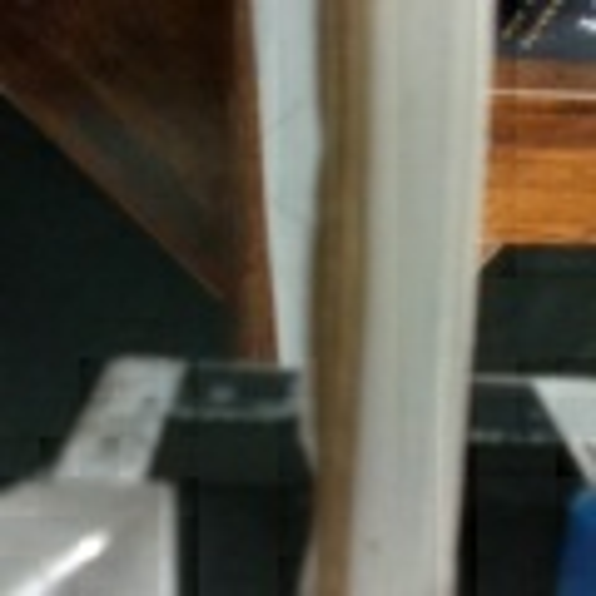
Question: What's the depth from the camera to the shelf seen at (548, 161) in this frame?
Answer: 29.9 centimeters

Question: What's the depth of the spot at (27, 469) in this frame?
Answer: 60.0 centimeters

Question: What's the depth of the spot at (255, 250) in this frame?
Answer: 21.3 centimeters

